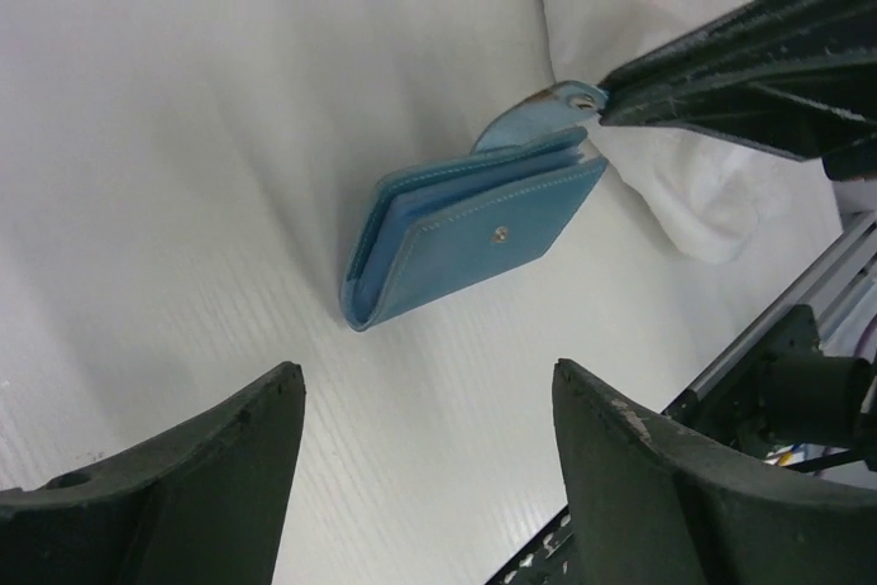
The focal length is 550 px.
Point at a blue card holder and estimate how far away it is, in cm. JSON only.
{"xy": [471, 214], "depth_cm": 18.4}
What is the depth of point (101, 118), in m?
0.181
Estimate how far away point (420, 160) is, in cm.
25.2
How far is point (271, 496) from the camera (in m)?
0.115
